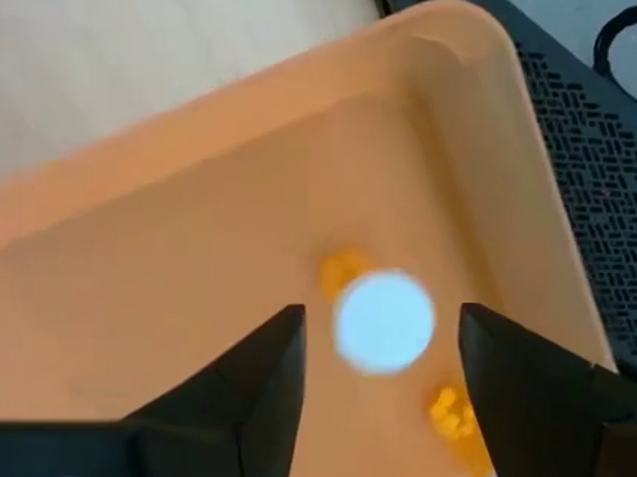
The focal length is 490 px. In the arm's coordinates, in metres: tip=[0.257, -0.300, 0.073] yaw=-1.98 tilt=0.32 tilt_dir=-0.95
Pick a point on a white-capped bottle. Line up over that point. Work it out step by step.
White-capped bottle: pixel (384, 324)
Going straight down, the gripper lands at: (363, 304)
Error right in the image ≈ 0.006 m
Error up in the image ≈ -0.005 m
Image right, in the arm's axes = (cos(yaw), sin(yaw)) = (cos(-1.98), sin(-1.98)) = (-0.398, -0.917)
Image up, in the arm's axes = (-sin(yaw), cos(yaw)) = (0.917, -0.398)
Move = error right * image right + error up * image up = 0.006 * (-0.398, -0.917) + (-0.005) * (0.917, -0.398) = (-0.007, -0.004) m
Goal = tip + move = (0.257, -0.300) + (-0.007, -0.004) = (0.250, -0.304) m
Length of the move = sqrt((-0.007)^2 + (-0.004)^2) = 0.008 m
Already lined up (within 0.02 m)? 0.008 < 0.02, so yes
